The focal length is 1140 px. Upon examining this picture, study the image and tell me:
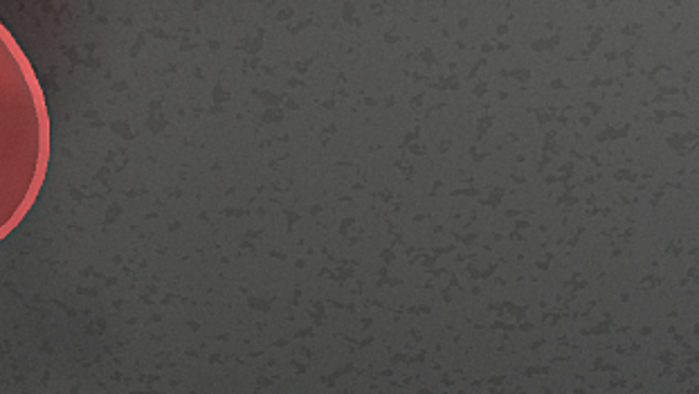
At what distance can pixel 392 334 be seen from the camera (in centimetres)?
42.8

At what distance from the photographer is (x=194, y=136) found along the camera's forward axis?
372 millimetres

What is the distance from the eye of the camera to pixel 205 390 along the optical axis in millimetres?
439

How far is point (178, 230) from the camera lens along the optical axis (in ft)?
1.292

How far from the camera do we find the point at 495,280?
416 millimetres

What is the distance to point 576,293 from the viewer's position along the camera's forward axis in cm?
42.3

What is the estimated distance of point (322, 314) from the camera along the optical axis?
0.420 meters
